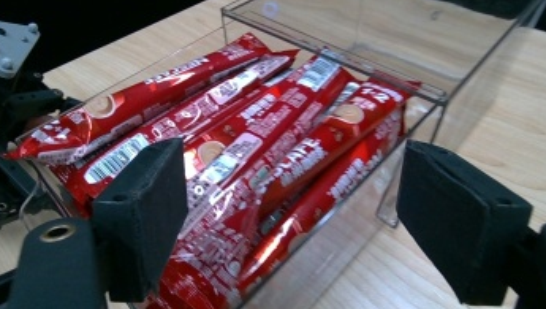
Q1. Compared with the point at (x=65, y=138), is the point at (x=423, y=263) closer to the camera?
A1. No.

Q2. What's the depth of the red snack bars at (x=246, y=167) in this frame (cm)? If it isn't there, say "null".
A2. About 14.5 cm.

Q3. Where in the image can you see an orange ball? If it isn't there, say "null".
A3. null

